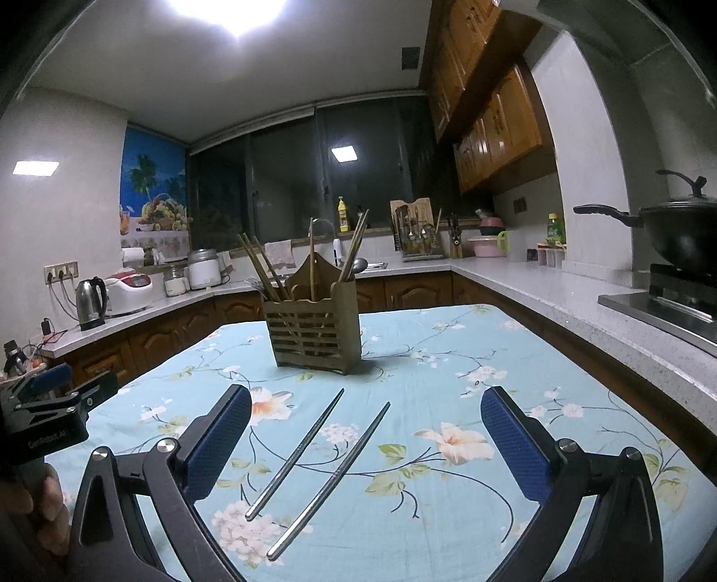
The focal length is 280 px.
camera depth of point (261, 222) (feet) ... 7.1
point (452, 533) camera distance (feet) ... 0.4
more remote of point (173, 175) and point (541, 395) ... point (173, 175)
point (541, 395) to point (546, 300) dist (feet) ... 0.9
